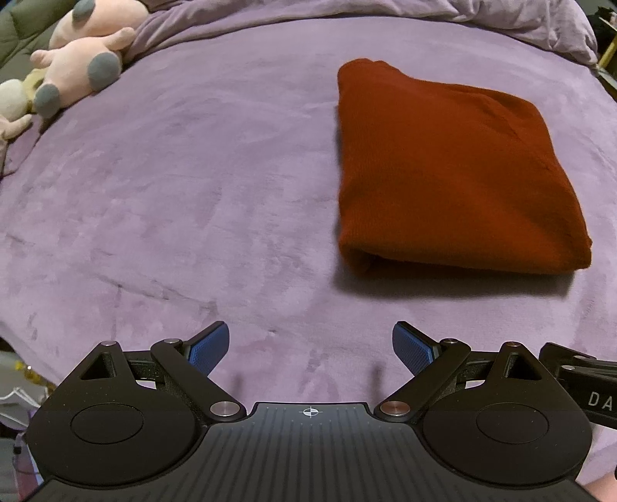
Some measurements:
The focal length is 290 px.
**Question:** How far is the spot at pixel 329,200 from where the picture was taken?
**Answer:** about 0.253 m

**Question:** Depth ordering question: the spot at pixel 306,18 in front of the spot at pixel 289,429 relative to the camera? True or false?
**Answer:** false

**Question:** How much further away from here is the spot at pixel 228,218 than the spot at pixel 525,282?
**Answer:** about 0.063 m

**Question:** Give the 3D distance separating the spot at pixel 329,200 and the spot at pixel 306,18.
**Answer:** about 0.567 m

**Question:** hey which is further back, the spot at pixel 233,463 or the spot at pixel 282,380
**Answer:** the spot at pixel 282,380

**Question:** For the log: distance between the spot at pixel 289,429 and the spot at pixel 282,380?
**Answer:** about 0.147 m

